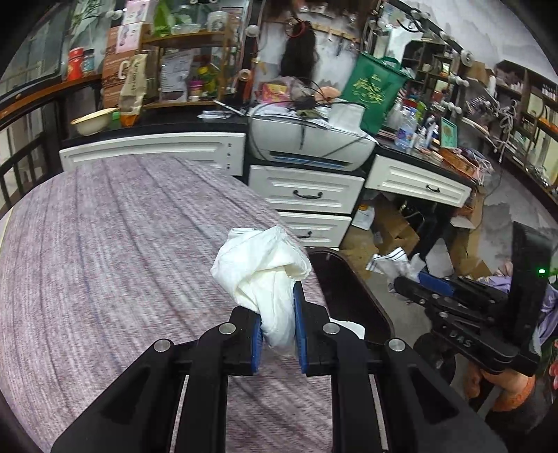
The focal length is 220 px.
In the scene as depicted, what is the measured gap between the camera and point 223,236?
0.269 meters

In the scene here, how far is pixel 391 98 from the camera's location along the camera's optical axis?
24.15 inches

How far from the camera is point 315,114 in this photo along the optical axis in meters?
0.575

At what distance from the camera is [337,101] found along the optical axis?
570 mm

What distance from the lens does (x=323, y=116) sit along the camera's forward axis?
0.621 meters

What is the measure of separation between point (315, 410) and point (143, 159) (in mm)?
556

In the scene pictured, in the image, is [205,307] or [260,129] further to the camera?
[260,129]

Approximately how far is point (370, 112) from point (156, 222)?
79.9 cm

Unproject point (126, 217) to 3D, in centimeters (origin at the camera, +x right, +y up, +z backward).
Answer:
(-23.2, 2.5, -26.2)

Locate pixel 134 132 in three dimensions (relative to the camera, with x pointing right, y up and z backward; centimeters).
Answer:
(-48.0, 33.5, -52.9)

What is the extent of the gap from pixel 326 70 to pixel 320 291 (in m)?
1.047

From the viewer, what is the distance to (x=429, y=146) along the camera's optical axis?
951 mm

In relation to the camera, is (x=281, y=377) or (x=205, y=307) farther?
(x=205, y=307)

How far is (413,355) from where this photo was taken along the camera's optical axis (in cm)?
5.7

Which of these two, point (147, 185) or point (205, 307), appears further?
point (147, 185)

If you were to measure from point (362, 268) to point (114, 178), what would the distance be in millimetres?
1090

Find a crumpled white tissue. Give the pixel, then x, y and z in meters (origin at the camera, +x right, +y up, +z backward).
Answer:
(262,275), at (-0.009, -0.021, -0.108)

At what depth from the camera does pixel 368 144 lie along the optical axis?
2.047 ft

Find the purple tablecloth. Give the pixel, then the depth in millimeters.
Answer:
(122, 261), 206 millimeters
